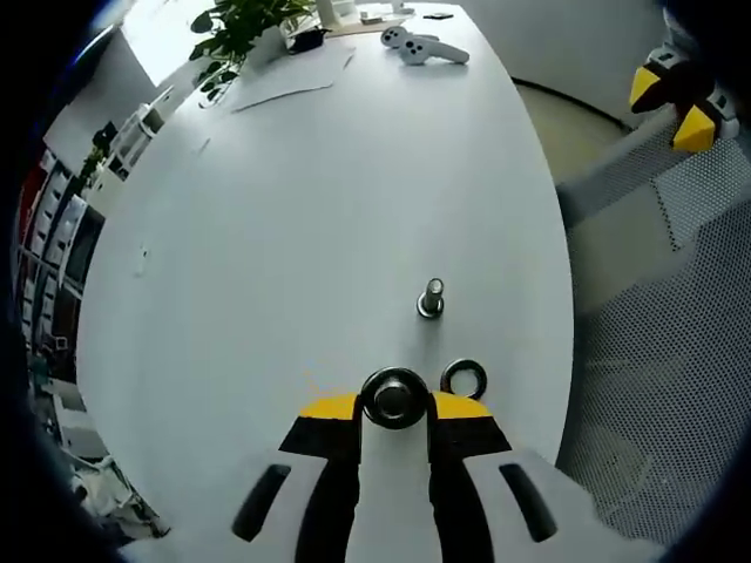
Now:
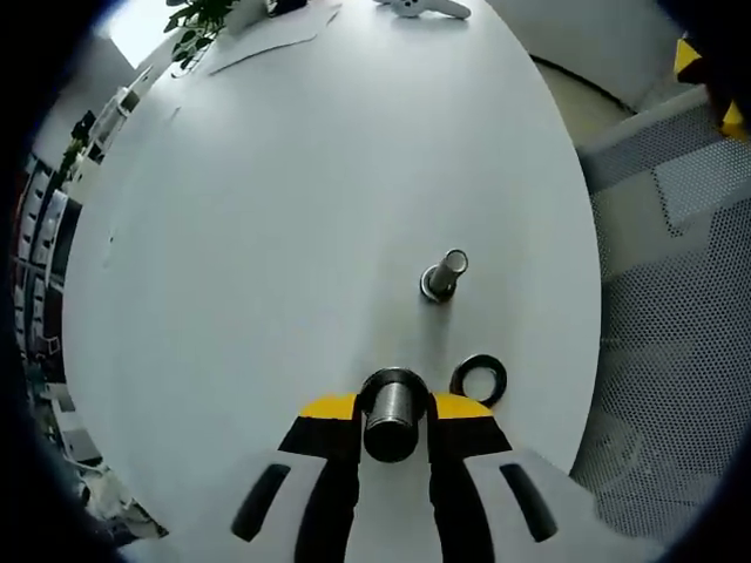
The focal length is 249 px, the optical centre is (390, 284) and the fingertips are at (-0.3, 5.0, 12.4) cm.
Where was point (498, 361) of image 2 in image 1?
[479, 365]
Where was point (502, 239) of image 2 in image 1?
[484, 269]
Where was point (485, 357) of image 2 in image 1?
[468, 361]
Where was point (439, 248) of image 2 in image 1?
[432, 277]
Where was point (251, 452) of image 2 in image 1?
[254, 452]
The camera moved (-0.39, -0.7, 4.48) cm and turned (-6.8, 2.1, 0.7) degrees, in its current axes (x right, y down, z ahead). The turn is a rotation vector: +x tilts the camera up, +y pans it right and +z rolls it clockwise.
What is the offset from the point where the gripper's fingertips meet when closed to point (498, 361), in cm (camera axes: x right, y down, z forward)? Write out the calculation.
Match in image 1: (479, 365)
Lens distortion: small
Without the rotation = (479, 365) rotated by (6.8, -2.1, -0.7) degrees = (467, 332)
Shift in x = 467 - 498 = -31 px
Pixels from centre = 467 - 390 = 77 px
Depth = (focal length · move right - pixels from centre · move ahead) / shift = (249 · (-0.39) - 77 · 4.48) / (-31) = (-97.11 - 344.96) / (-31) = -442.07 / (-31) = 14.3 cm
Right of the camera ≈ 6.9 cm
Down from the camera ≈ 4.9 cm
Offset = (right, down, depth) - fingertips = (6.9, 4.9, 14.3) - (-0.3, 5.0, 12.4) = (7.2, -0.1, 1.9) cm
Would the fingertips close on that exact spot? no
